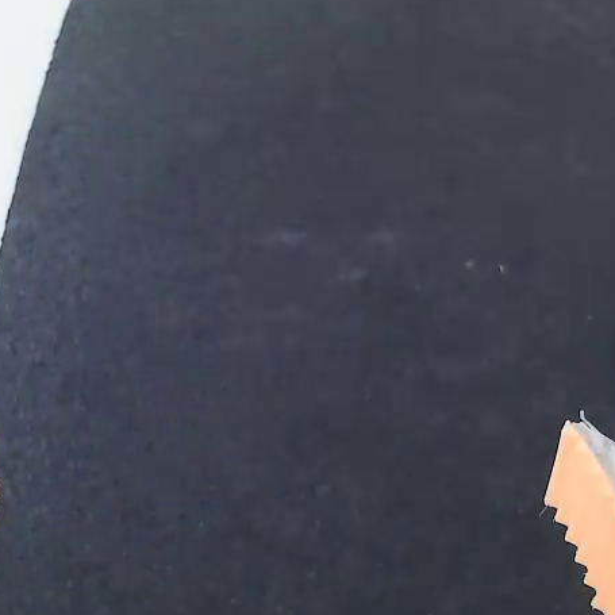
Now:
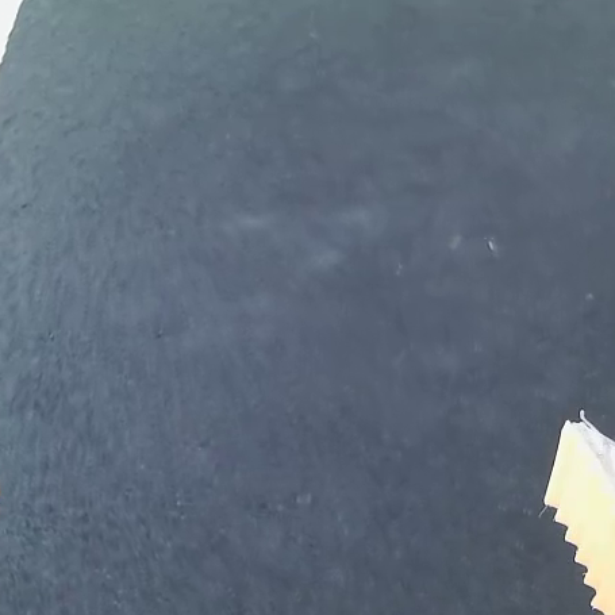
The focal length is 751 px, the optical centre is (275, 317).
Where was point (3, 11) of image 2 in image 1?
[48, 18]
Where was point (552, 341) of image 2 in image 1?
[551, 357]
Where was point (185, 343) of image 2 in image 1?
[221, 346]
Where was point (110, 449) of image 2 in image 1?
[149, 439]
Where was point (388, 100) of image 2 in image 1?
[413, 126]
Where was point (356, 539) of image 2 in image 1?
[368, 528]
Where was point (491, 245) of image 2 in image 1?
[501, 267]
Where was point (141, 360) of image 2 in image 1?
[180, 359]
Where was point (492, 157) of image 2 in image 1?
[506, 184]
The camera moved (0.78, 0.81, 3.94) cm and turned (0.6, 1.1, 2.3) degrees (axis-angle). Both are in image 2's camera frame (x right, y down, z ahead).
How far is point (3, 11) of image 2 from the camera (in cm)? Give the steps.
In image 1: (48, 18)
Lens distortion: too large to triangulate
Depth ≈ 53.1 cm
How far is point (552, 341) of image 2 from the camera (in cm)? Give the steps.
In image 1: (551, 357)
Lens distortion: too large to triangulate
Depth ≈ 35.6 cm
